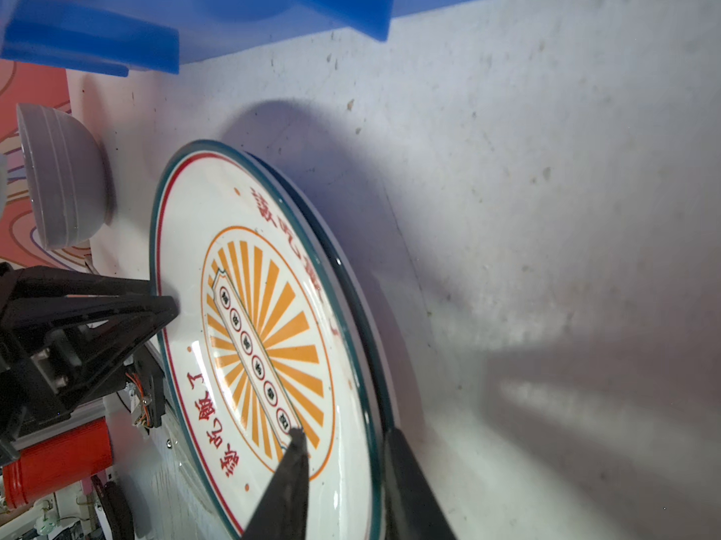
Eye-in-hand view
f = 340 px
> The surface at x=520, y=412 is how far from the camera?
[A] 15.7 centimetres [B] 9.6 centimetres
B
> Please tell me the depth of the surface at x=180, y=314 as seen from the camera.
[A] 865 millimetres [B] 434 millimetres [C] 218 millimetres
C
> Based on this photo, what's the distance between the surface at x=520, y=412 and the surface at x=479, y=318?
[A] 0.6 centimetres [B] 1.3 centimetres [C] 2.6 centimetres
C
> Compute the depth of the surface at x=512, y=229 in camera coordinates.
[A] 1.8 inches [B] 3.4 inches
B
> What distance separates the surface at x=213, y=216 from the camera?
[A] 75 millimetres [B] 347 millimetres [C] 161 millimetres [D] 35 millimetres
C
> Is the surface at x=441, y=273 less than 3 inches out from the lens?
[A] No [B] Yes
A
